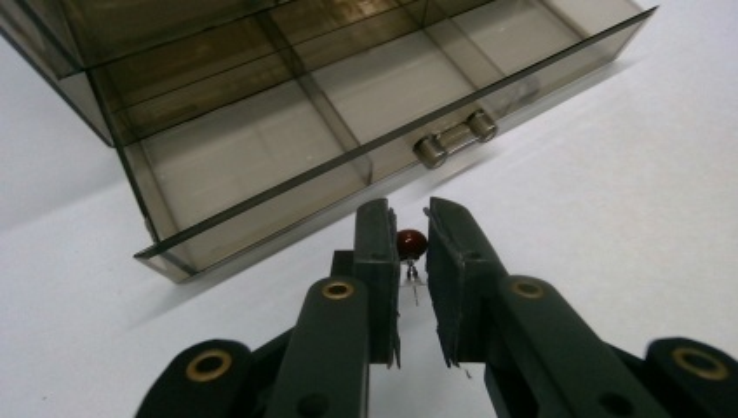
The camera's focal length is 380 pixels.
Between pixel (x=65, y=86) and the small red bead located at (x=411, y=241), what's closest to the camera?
The small red bead located at (x=411, y=241) is closest.
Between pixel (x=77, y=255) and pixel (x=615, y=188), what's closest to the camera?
Pixel (x=77, y=255) is closest.
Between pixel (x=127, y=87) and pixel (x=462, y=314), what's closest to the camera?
Pixel (x=462, y=314) is closest.
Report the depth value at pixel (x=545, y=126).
About 6.8 in from the camera.
